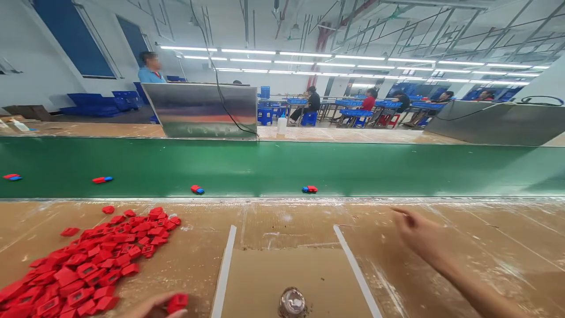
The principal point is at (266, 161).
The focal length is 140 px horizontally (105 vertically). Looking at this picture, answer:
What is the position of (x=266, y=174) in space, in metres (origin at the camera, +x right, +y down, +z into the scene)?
(-0.002, 0.152, 1.228)

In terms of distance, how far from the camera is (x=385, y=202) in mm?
486

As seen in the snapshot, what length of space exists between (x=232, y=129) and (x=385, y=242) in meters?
0.95

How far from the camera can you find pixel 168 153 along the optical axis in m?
1.03

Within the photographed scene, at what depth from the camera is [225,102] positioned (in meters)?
0.79

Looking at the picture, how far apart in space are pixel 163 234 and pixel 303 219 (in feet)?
1.18

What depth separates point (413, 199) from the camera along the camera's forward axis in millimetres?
511

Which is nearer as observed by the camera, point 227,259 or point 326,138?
point 227,259

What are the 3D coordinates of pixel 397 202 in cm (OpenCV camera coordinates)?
(46.1, 18.8, 49.3)

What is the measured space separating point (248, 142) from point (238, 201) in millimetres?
653

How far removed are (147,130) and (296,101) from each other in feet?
10.38

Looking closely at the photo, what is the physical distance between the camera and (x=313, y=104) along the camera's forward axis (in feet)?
11.70

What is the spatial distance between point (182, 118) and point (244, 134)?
0.40 meters

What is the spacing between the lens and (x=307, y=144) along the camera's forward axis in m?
1.01

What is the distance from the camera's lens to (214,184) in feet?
4.24

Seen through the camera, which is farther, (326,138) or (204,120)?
(326,138)

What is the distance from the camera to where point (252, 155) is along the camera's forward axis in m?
1.08

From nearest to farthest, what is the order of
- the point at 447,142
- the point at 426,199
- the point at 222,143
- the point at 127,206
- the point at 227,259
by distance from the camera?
1. the point at 227,259
2. the point at 127,206
3. the point at 426,199
4. the point at 222,143
5. the point at 447,142

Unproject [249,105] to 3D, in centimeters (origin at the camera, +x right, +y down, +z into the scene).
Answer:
(-10.1, -42.9, 81.2)

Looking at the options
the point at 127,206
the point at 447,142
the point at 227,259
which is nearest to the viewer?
the point at 227,259

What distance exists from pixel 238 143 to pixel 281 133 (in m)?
0.34

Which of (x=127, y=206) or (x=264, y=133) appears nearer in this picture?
(x=127, y=206)

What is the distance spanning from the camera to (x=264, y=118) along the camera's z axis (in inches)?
141.72
